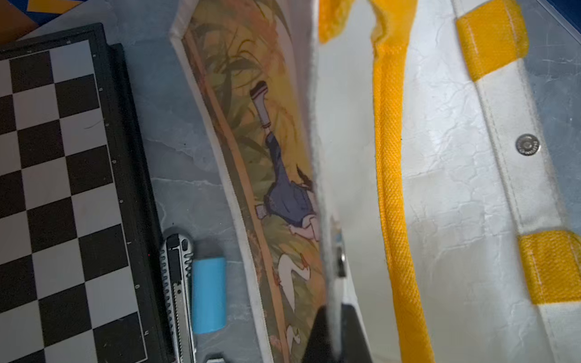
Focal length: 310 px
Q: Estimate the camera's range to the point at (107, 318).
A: 29.0 centimetres.
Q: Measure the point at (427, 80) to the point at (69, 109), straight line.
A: 32.5 centimetres.
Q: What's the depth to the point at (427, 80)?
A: 18.1 centimetres.
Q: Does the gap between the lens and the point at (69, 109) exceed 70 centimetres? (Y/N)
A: N.
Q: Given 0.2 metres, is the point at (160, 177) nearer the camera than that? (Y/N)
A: N.
